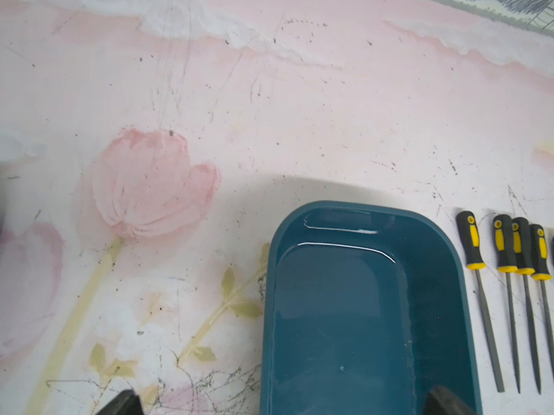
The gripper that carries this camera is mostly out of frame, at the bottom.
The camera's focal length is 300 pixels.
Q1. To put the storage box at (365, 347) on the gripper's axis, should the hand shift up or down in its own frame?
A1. Move the gripper down.

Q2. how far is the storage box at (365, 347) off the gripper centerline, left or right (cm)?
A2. 7.7 centimetres right, more or less.

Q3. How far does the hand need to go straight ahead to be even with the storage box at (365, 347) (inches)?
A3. It's 5.7 inches.

